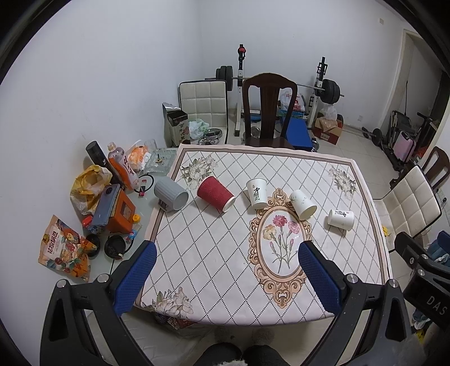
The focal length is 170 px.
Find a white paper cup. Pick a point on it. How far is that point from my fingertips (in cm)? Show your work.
Where the fingertips would meet: at (225, 235), depth ≈ 13.1 cm
White paper cup: at (256, 187), depth ≈ 56.2 cm
Forward = object depth - fingertip depth = 56.2 - 13.1 = 43.1 cm
Right of the fingertips ≈ 10.2 cm
Down from the fingertips ≈ -4.6 cm
Total distance = √(forward² + right² + down²) = √(43.1² + 10.2² + (-4.6)²) = 44.5 cm
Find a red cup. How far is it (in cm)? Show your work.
Pixel: (211, 189)
Edge pixels: (209, 203), (223, 186)
Size in pixels = √((223 - 209)² + (203 - 186)²) = 22 px
Actual size ≈ 7.2 cm
Distance from the camera = focal length · actual size / size in pixels = 170 · 7.2 / 22 = 55.6 cm
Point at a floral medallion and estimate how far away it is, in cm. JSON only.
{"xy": [277, 231], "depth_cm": 52.9}
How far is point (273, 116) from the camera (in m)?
1.226
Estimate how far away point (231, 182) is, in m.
0.660
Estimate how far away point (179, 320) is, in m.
0.580
